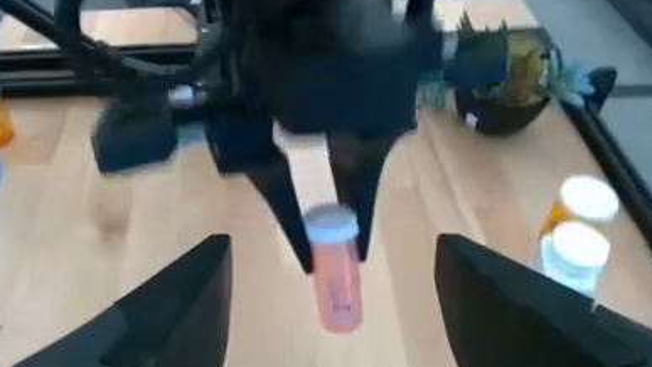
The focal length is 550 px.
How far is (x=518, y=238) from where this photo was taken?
0.523m

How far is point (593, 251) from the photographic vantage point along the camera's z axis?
413 millimetres

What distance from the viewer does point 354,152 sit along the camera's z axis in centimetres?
24.8

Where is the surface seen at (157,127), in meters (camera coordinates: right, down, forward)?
(-0.066, -0.022, 0.210)

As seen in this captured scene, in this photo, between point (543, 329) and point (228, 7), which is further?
point (228, 7)

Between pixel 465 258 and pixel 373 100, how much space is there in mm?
107

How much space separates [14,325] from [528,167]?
509mm

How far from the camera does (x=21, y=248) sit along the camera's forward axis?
0.485m

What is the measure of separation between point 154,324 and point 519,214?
0.518 m

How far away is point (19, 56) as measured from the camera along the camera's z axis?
24.88 inches

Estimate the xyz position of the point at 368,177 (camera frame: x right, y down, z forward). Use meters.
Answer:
(0.019, -0.003, 0.257)

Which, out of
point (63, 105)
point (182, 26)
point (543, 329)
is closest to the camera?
point (543, 329)

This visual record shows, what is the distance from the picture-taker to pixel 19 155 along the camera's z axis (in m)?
0.562

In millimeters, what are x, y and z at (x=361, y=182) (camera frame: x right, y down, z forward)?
(16, -1, 257)

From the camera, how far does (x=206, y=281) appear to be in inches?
3.25

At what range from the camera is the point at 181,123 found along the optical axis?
0.709ft

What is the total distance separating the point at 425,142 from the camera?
0.604 metres

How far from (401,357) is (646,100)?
6.387 feet

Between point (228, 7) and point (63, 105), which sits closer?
point (228, 7)

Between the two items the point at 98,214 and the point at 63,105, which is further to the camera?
the point at 63,105

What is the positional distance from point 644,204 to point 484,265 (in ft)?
1.713

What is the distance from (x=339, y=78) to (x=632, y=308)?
1.350 ft

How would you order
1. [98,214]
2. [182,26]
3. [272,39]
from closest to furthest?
[272,39]
[98,214]
[182,26]
